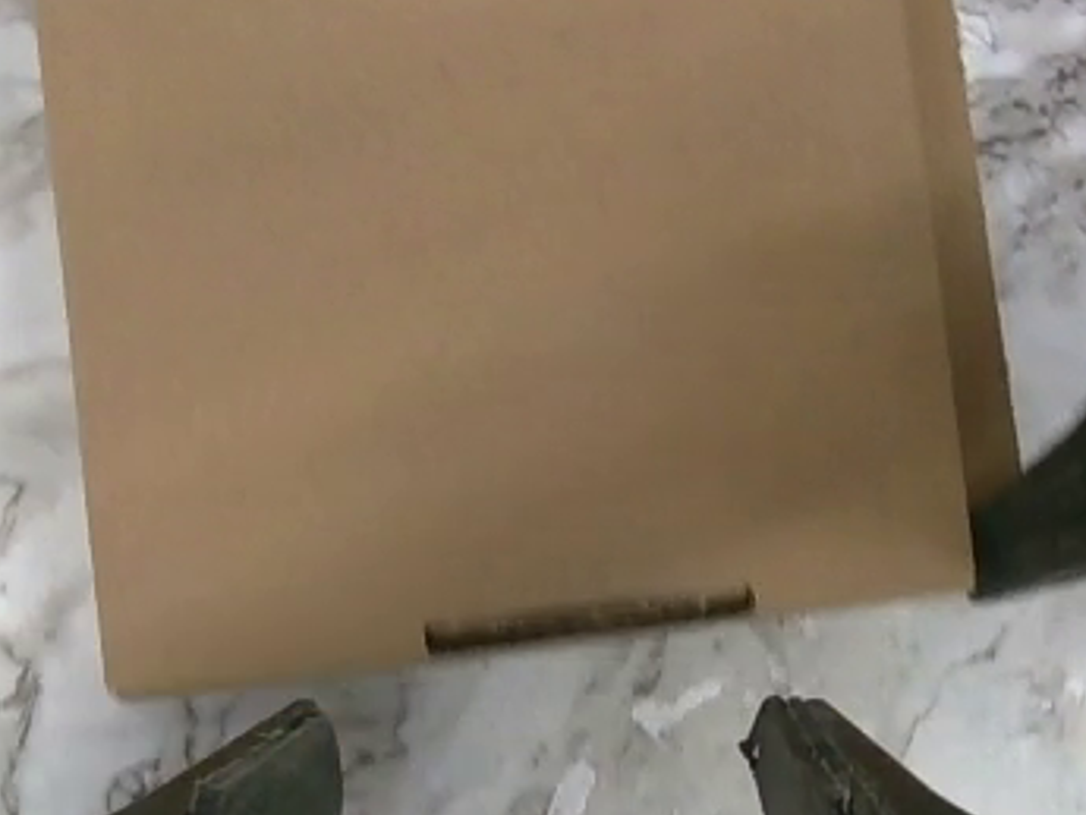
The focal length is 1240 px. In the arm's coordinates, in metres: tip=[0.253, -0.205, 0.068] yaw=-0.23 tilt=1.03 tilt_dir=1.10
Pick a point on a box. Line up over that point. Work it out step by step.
Box: at (524, 256)
Spot straight below the gripper: (435, 723)
Gap right in the picture: about 0.002 m
Gap up in the picture: about 0.065 m
Picture right, in the arm's axes = (cos(yaw), sin(yaw)) = (cos(-0.23), sin(-0.23)) = (0.974, -0.228)
Picture up, in the arm's axes = (-sin(yaw), cos(yaw)) = (0.228, 0.974)
Move = gap right * picture right + gap up * picture up = 0.002 * (0.974, -0.228) + 0.065 * (0.228, 0.974) = (0.017, 0.063) m
Goal = tip + move = (0.253, -0.205) + (0.017, 0.063) = (0.270, -0.142) m
Distance to move = sqrt(0.017^2 + 0.063^2) = 0.065 m
Lined up to begin with (within 0.02 m)? 0.065 >= 0.02, so no
